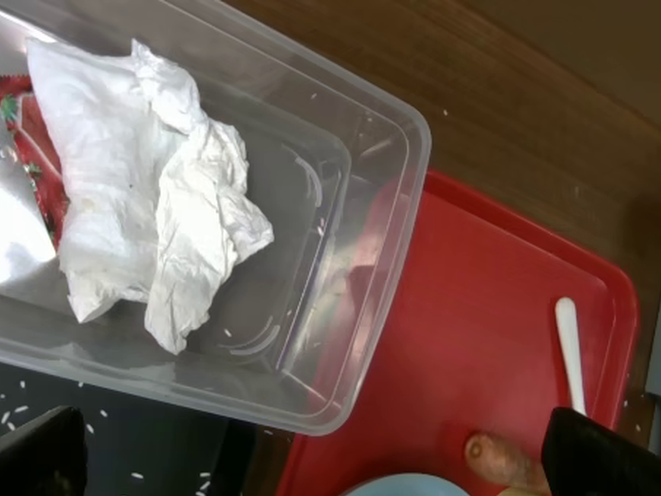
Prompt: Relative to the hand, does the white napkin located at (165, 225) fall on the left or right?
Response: Left, no doubt.

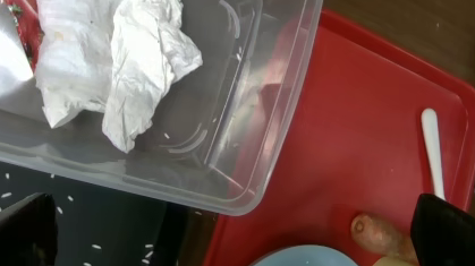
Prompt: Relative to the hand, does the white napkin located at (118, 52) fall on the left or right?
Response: Left, no doubt.

